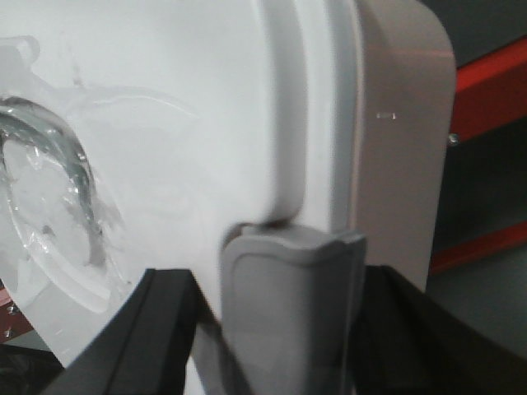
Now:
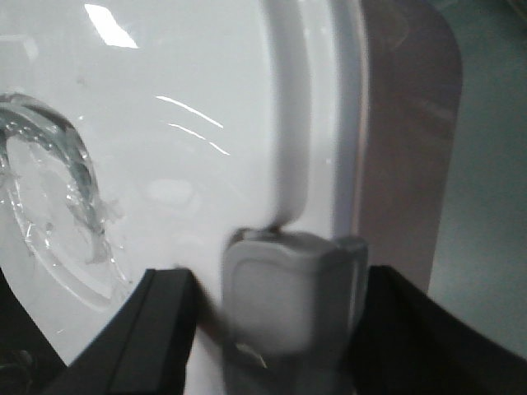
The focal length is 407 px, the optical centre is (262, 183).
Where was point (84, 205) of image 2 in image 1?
[82, 206]
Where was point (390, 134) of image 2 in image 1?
[387, 132]
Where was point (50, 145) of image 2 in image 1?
[47, 147]
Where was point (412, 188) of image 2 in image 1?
[409, 186]
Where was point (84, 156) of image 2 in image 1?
[81, 157]
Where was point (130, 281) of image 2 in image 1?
[129, 282]
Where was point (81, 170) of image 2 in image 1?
[79, 172]
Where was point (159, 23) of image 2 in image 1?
[157, 22]
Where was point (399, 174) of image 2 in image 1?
[396, 171]
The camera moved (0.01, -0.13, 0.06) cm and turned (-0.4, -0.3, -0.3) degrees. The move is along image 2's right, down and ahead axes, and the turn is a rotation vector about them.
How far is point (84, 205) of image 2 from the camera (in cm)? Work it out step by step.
Match in image 1: (82, 206)
Lens distortion: small
Without the rotation = (82, 206) rotated by (0.4, 0.3, 0.3) degrees = (84, 202)
Parallax in y = 202 - 205 = -3 px, too small to triangulate
Depth by eye ≈ 14.7 cm
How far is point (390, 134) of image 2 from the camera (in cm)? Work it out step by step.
Match in image 1: (387, 132)
Lens distortion: small
Without the rotation = (387, 132) rotated by (0.4, 0.3, 0.3) degrees = (390, 130)
Parallax in y = 130 - 134 = -4 px, too small to triangulate
Depth by eye ≈ 9.6 cm
